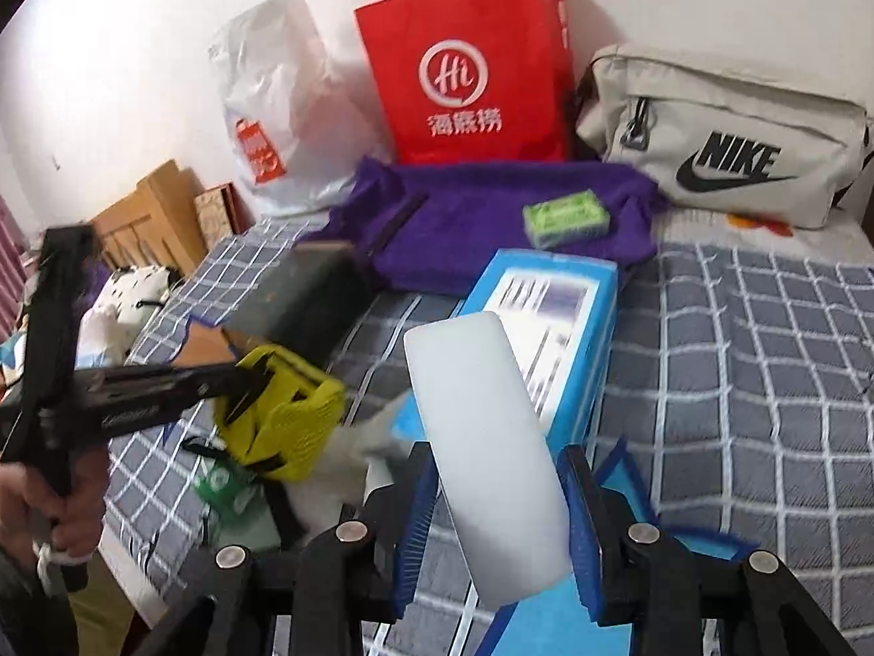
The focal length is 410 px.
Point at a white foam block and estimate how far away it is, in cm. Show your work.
Pixel: (502, 487)
Endpoints: (439, 473), (544, 440)
Size in pixels = sqrt((544 - 439)^2 + (473 - 440)^2) = 110 px
Physical size: about 3.0 cm
Distance from the camera = focal length * physical size / size in pixels = 410 * 3.0 / 110 = 11.2 cm
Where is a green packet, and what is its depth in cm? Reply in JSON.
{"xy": [572, 218], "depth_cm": 36.4}
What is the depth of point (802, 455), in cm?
20.1
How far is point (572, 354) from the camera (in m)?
0.216
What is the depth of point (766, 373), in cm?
24.5
